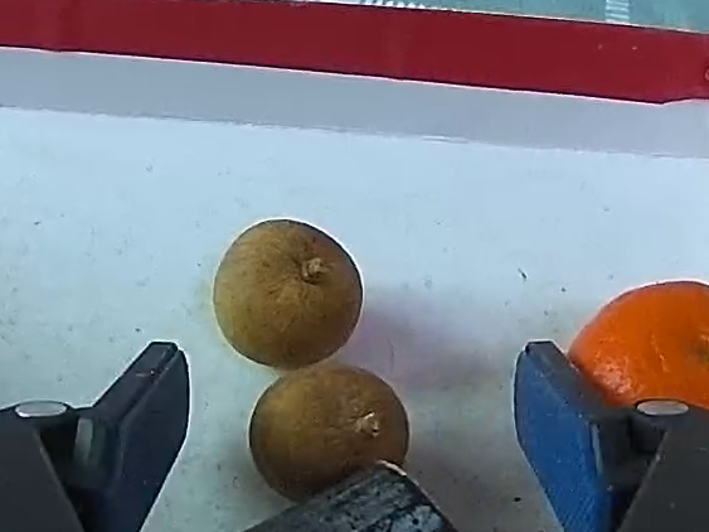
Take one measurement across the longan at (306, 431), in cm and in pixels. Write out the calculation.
Actual size ≈ 2.7 cm
Edge pixels: (251, 451), (398, 399)
Size in the image = √((398 - 251)² + (451 - 399)²) = 156 px
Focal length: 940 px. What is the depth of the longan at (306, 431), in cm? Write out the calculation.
Depth = focal length · actual size / size in the image = 940 · 2.7 / 156 = 16.3 cm
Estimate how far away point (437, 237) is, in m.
0.216
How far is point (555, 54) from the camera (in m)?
0.232
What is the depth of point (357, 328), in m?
0.195
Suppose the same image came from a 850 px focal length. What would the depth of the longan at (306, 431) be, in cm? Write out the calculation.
Depth = focal length · actual size / size in the image = 850 · 2.7 / 156 = 14.7 cm
